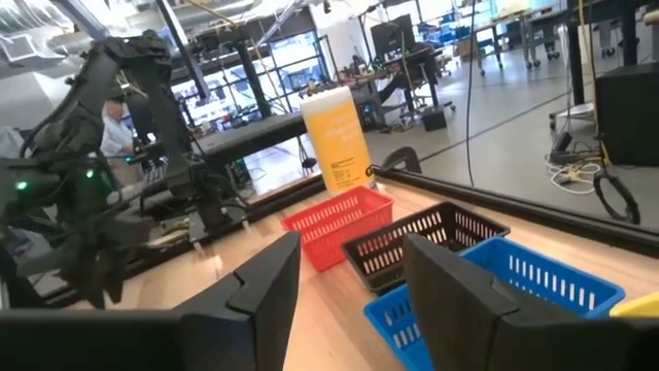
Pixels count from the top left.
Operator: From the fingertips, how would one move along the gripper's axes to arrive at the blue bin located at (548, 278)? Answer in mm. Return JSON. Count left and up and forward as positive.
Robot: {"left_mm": -171, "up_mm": -109, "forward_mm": 133}
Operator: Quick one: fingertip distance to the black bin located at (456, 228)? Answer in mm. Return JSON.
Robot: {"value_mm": 348}
